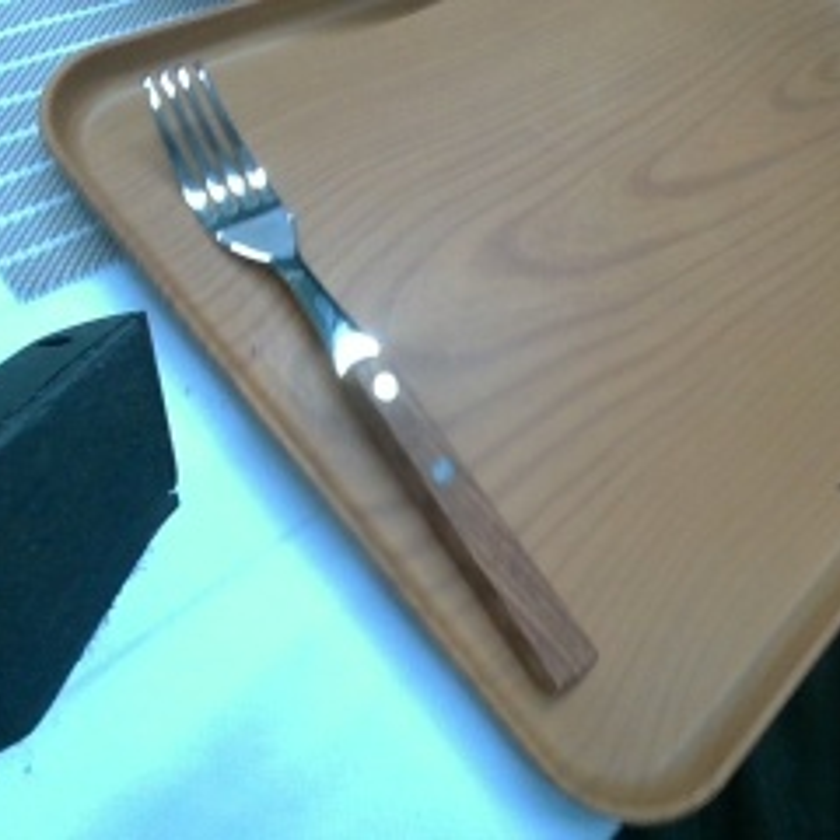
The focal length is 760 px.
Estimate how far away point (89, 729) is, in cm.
16.2
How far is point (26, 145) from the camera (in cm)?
21.7
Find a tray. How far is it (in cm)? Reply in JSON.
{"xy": [635, 201], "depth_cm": 27.4}
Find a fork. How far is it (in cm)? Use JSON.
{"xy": [229, 194], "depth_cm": 22.4}
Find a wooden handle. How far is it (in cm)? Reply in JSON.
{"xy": [554, 649], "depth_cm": 19.5}
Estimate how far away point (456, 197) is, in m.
0.250
